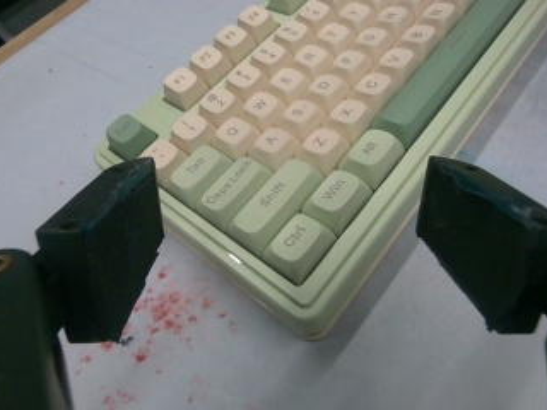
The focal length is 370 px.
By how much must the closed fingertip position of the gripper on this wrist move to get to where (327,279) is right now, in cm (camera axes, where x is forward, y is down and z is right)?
(1.9, 3.0, 1.4)

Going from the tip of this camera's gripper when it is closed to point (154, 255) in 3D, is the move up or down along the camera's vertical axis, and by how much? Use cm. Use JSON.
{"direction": "down", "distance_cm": 1.9}

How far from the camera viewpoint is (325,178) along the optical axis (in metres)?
0.148

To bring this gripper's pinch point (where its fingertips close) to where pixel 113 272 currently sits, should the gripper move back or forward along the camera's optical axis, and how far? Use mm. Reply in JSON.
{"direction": "back", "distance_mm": 27}

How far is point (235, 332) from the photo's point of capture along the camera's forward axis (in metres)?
0.147

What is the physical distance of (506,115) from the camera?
0.171 meters

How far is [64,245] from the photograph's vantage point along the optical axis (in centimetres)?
7.2

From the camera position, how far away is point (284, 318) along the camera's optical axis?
0.132 metres

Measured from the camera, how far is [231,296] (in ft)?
0.512

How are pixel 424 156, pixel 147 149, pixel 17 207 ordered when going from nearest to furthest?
pixel 424 156 → pixel 147 149 → pixel 17 207

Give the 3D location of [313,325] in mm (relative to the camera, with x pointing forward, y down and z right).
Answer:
(127, 41, 14)

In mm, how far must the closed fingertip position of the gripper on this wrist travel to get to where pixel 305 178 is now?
37

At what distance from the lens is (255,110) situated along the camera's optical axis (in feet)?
0.555

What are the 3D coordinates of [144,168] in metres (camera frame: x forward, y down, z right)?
(0.101, -0.010, -0.035)

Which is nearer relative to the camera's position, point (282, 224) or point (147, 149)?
point (282, 224)

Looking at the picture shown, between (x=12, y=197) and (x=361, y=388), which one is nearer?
(x=361, y=388)

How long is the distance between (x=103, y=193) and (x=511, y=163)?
6.24 inches

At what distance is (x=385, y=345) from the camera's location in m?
0.130

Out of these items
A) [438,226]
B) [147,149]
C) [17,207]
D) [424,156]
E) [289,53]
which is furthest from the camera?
[17,207]

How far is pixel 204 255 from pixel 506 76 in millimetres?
161

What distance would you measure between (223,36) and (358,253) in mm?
138

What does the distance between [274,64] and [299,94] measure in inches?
0.88

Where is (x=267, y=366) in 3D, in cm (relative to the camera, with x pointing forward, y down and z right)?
(13.7, 6.0, -0.2)

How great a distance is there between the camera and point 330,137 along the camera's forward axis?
0.150 meters

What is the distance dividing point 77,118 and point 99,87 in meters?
0.032

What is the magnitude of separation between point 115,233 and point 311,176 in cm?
8.2

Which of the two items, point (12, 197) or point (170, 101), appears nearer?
point (170, 101)
